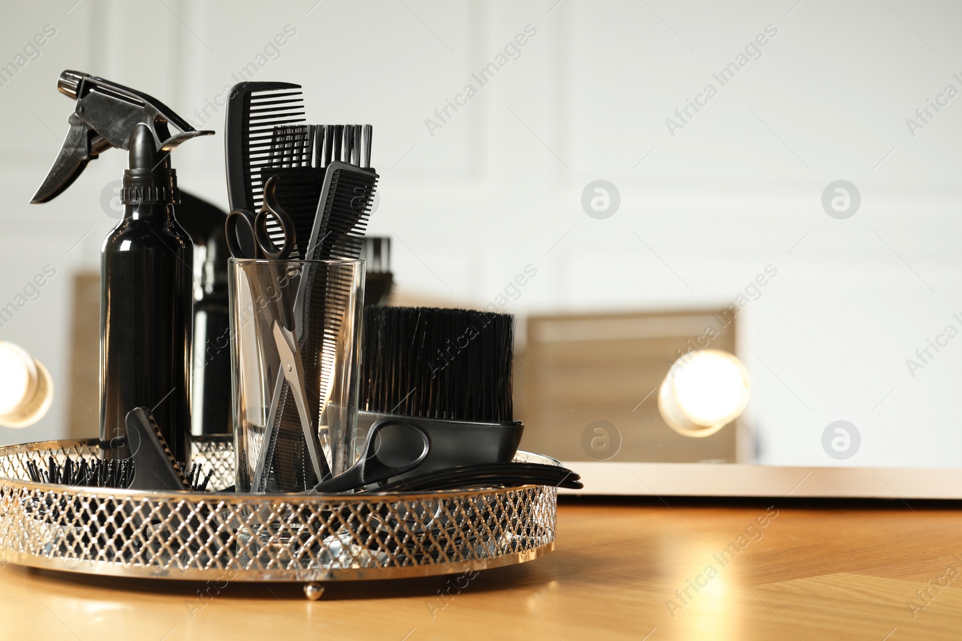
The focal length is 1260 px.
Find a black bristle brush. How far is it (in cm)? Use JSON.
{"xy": [102, 472], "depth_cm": 70.1}
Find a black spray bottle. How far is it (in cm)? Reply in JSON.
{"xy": [137, 256], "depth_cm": 73.7}
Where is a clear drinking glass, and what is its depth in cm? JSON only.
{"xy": [293, 370], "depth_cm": 66.4}
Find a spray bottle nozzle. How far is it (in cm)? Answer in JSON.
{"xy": [108, 126], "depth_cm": 75.9}
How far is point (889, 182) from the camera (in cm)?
98.7
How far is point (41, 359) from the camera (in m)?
1.00
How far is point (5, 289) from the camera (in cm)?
101.0
